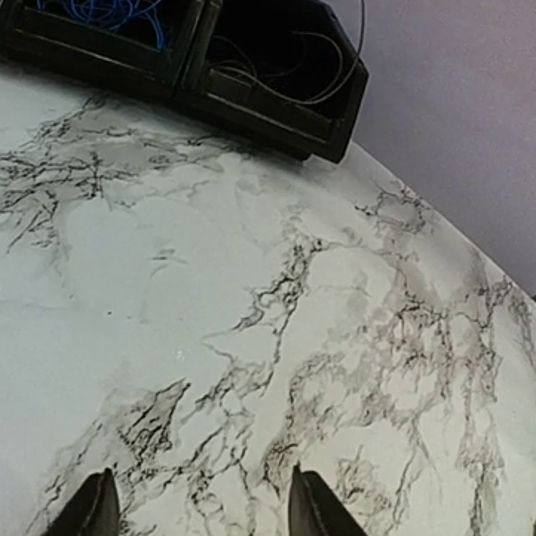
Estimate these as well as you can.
Question: Which is the closer one to the gripper tips, the black bin at (265, 31) or the black compartmented tray at (135, 58)?
Answer: Looks like the black compartmented tray.

